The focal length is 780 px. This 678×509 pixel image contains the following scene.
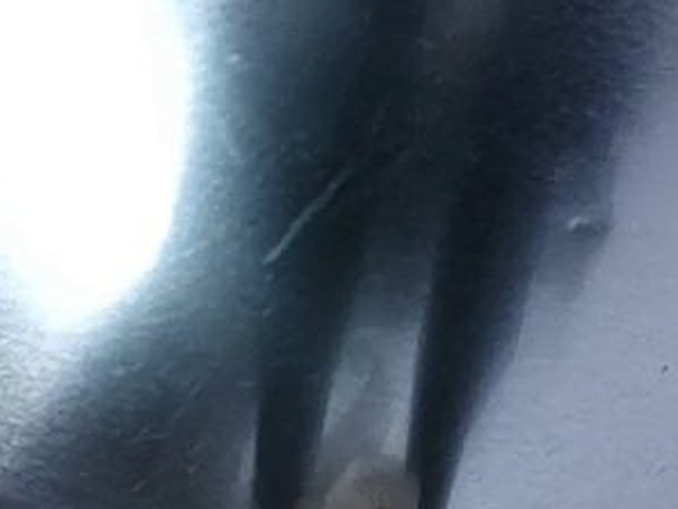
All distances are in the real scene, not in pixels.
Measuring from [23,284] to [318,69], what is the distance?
1.61 inches

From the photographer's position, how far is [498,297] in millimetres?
79

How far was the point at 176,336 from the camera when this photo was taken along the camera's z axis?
0.08m

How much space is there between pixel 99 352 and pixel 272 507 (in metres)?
0.03

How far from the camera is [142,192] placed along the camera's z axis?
0.07 metres

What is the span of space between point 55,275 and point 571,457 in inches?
2.51

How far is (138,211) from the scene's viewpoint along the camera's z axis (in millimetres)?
76

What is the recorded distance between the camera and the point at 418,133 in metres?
0.07

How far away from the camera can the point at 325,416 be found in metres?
0.09

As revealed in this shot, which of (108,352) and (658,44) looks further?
(108,352)

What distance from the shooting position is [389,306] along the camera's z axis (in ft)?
0.26

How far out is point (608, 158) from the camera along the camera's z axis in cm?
7.0

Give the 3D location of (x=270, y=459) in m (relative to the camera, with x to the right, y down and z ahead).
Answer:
(-0.008, 0.025, 0.093)

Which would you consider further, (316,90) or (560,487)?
(560,487)

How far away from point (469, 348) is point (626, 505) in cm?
3.5

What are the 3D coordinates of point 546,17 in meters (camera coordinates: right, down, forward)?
(0.018, -0.020, 0.064)

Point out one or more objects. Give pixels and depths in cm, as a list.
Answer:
- grey tray (377,49): 6.6 cm

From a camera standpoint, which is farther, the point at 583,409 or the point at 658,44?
the point at 583,409
